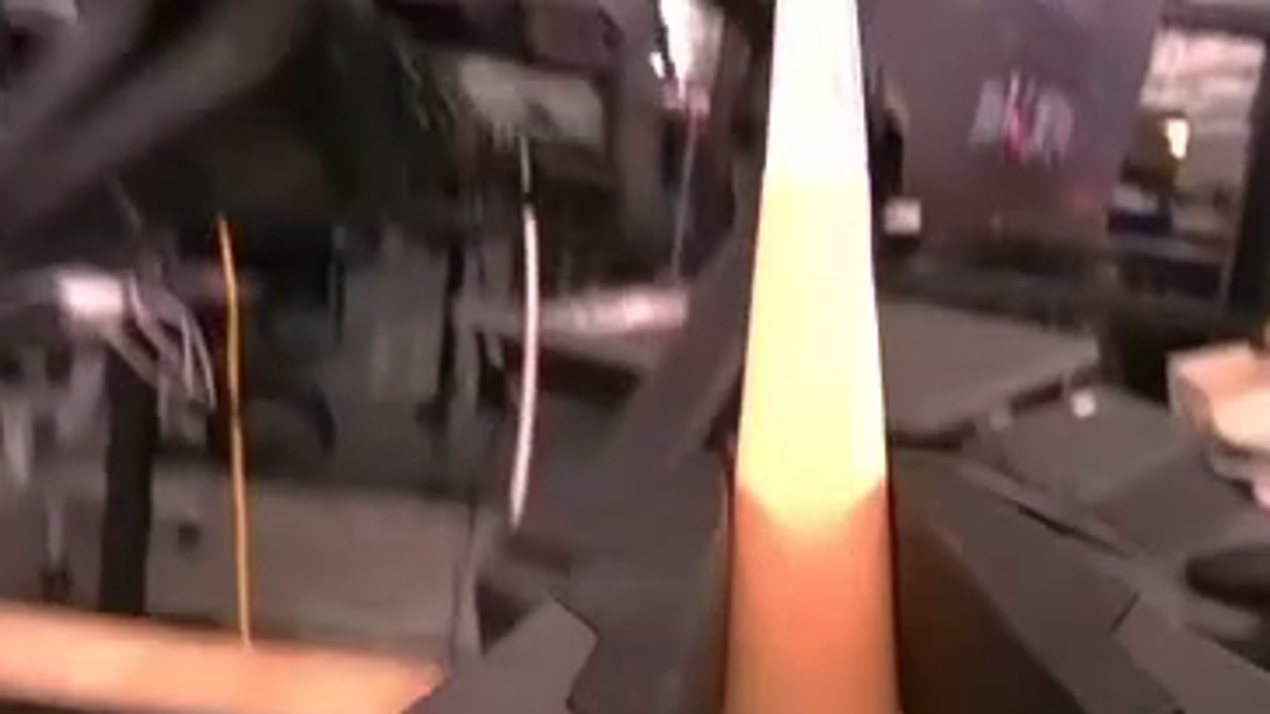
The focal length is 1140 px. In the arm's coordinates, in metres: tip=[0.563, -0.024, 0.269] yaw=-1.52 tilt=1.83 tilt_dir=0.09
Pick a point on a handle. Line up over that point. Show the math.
Handle: at (809, 502)
Spot straight below the gripper: (797, 499)
Gap right in the picture ≈ -0.001 m
Gap up in the picture ≈ -0.011 m
Picture right, in the arm's axes = (cos(yaw), sin(yaw)) = (cos(-1.52), sin(-1.52)) = (0.051, -0.999)
Picture up, in the arm's axes = (-sin(yaw), cos(yaw)) = (0.999, 0.051)
Move = gap right * picture right + gap up * picture up = -0.001 * (0.051, -0.999) + (-0.011) * (0.999, 0.051) = (-0.011, 0.000) m
Target = tip + move = (0.563, -0.024) + (-0.011, 0.000) = (0.552, -0.024) m
Length of the move = sqrt((-0.011)^2 + 0.000^2) = 0.011 m
Lined up before moving (within 0.02 m)? 0.011 < 0.02, so yes
